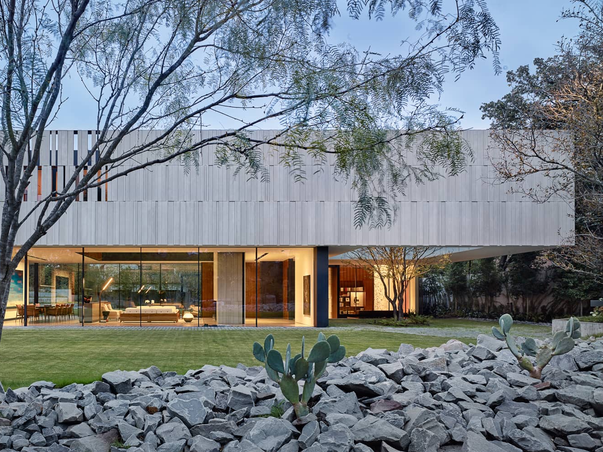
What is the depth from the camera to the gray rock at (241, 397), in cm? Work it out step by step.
Edges: (228, 397), (256, 397)
Physical span parallel to the image plane ≈ 27.3 cm
Span in pixels = 256 - 228 = 28 px
Focal length ≈ 520 px
Depth = focal length · physical span / span in pixels = 520 · 27.3 / 28 = 507.0 cm
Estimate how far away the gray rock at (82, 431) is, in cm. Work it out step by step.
Edges: (66, 432), (94, 434)
Physical span parallel to the image plane ≈ 25.6 cm
Span in pixels = √((94 - 66)² + (434 - 432)²) = 28 px
Depth = focal length · physical span / span in pixels = 520 · 25.6 / 28 = 475.4 cm
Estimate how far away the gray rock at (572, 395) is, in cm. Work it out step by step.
Edges: (555, 393), (592, 397)
Physical span parallel to the image plane ≈ 36.0 cm
Span in pixels = √((592 - 555)² + (397 - 393)²) = 37 px
Depth = focal length · physical span / span in pixels = 520 · 36.0 / 37 = 505.9 cm
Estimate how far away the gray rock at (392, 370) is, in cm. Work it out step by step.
Edges: (378, 367), (403, 367)
Physical span parallel to the image plane ≈ 27.6 cm
Span in pixels = 403 - 378 = 25 px
Depth = focal length · physical span / span in pixels = 520 · 27.6 / 25 = 574.1 cm
